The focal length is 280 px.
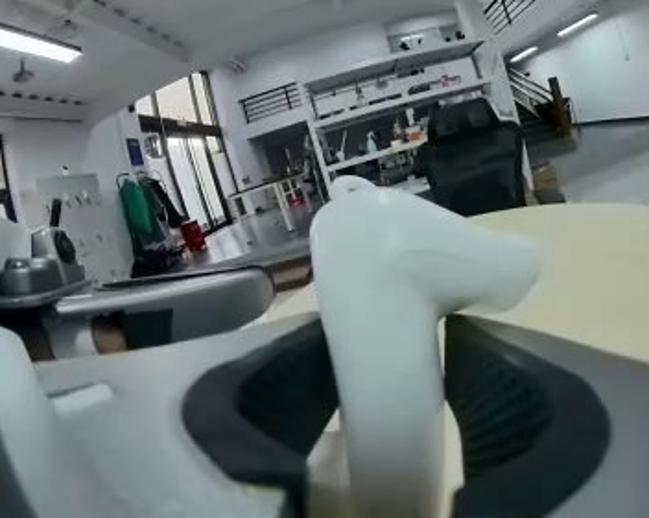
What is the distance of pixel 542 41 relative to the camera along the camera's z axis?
10.407 feet

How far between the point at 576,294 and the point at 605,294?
0.048m

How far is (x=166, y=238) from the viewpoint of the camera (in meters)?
4.476

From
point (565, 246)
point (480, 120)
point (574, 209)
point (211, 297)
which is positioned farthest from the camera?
point (480, 120)

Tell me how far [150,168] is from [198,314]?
5608 mm

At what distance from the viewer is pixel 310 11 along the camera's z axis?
7.680ft

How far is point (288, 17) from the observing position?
2401 mm

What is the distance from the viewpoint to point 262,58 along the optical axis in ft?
17.366

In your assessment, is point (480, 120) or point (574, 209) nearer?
point (574, 209)

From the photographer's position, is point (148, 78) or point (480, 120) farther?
point (148, 78)

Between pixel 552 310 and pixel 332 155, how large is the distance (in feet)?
8.448

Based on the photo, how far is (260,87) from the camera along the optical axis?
5565 mm

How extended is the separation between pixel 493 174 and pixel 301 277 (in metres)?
2.166

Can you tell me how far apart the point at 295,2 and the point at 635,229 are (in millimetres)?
3437

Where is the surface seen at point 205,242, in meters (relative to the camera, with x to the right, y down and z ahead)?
(-2.404, -0.265, 5.735)

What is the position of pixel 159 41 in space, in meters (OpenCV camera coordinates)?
(-1.859, -2.050, 2.237)

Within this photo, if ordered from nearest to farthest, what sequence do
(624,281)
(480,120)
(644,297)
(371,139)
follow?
(644,297) → (624,281) → (480,120) → (371,139)

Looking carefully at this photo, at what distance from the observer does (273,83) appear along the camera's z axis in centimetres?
550.6

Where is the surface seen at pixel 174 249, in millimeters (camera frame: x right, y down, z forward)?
(-2501, -67, 4660)

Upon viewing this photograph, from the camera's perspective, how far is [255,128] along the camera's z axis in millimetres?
6013

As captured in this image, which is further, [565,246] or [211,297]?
[565,246]

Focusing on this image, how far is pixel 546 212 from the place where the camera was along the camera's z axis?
60.0 cm

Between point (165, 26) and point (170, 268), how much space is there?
10.865 feet
